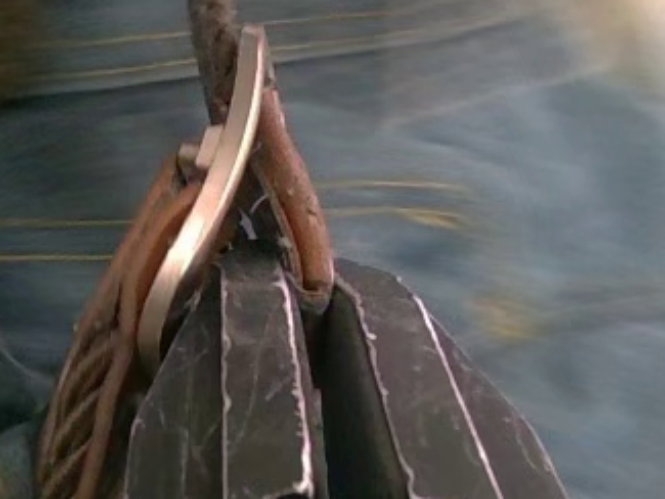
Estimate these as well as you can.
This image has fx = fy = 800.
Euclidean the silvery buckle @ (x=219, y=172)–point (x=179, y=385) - 0.027 m
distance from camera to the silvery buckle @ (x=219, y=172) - 0.087 m
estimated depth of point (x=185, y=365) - 0.071 m
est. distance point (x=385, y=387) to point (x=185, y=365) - 0.017 m
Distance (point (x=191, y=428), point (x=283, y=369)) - 0.010 m
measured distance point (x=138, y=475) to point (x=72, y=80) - 0.097 m
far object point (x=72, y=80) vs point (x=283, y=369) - point (x=72, y=80)
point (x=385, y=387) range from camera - 0.071 m
